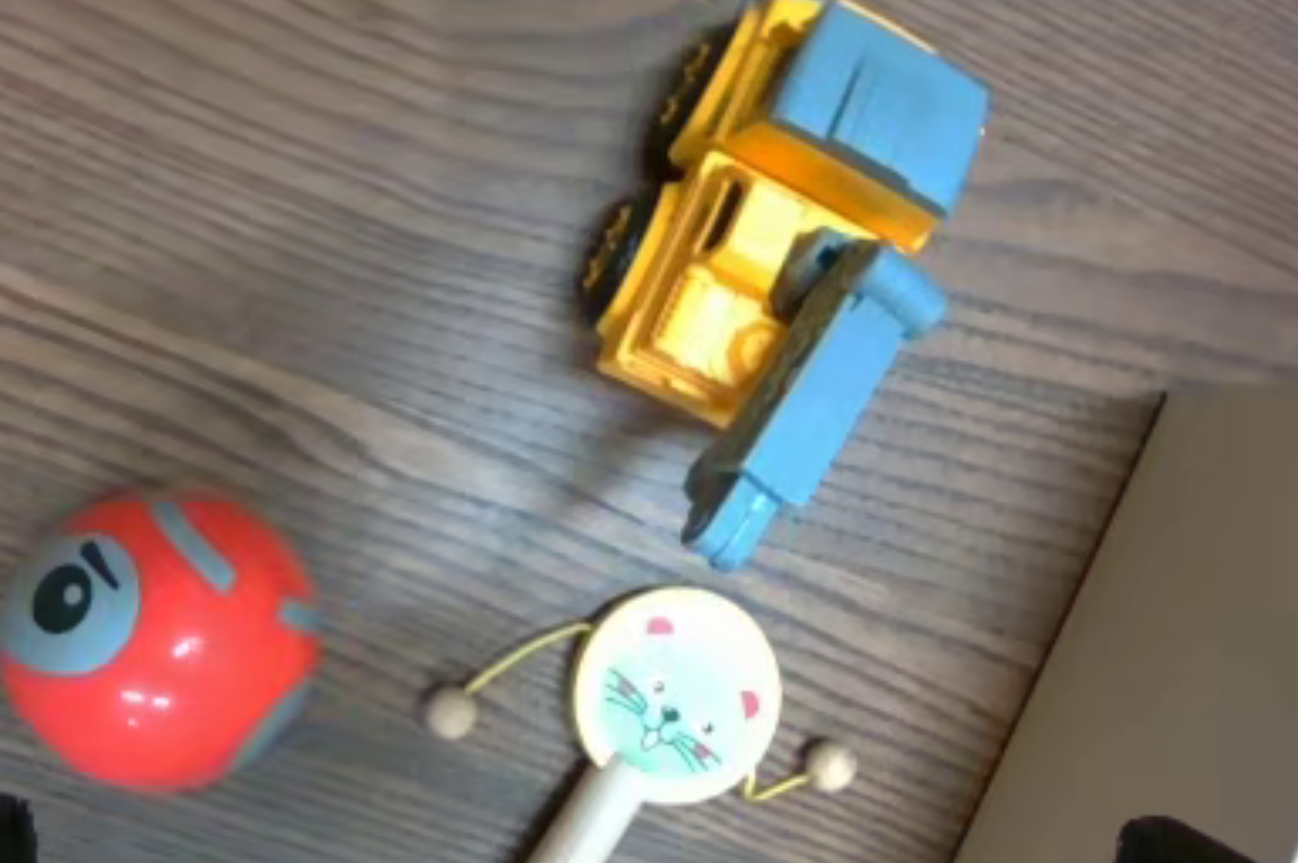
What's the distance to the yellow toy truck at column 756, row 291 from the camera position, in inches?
8.5 in.
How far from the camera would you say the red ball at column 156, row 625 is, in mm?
197 mm.
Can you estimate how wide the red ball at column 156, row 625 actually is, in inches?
2.2 in.
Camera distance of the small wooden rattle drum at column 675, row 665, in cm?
26.3 cm.
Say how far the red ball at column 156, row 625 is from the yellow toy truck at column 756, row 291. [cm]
12.9 cm.
